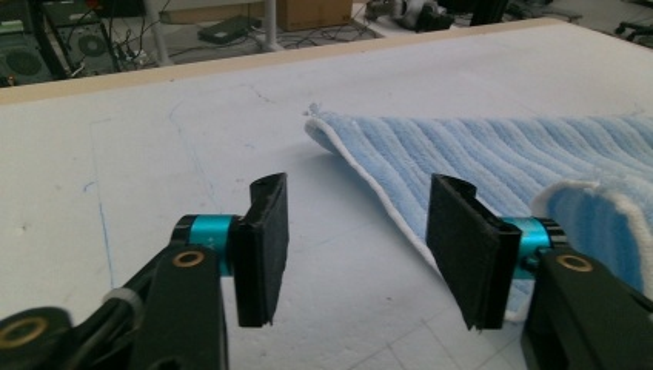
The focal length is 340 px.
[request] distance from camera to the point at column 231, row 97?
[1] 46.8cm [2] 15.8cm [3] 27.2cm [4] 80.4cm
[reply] 3
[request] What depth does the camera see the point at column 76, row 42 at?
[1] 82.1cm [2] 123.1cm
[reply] 2
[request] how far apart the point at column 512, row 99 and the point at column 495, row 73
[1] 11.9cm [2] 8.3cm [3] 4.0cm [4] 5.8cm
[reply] 4
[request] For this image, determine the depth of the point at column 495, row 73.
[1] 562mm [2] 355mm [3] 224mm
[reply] 2
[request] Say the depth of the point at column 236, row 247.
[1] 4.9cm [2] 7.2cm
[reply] 2
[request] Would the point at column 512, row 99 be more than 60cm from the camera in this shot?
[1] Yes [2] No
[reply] 2
